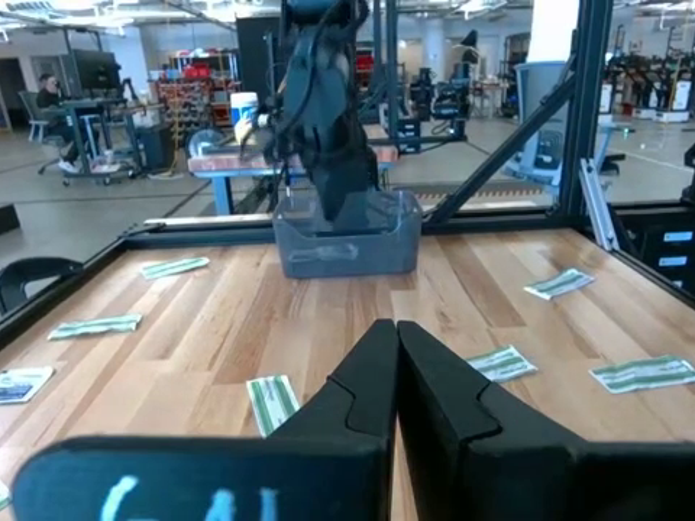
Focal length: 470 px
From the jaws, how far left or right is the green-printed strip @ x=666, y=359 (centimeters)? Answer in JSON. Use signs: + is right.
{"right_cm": 26.5}
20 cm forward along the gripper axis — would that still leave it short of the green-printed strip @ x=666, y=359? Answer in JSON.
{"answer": true}
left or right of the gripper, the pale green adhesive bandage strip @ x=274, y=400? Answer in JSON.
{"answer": "left"}
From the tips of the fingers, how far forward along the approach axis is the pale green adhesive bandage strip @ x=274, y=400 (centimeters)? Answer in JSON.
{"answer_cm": 23.3}
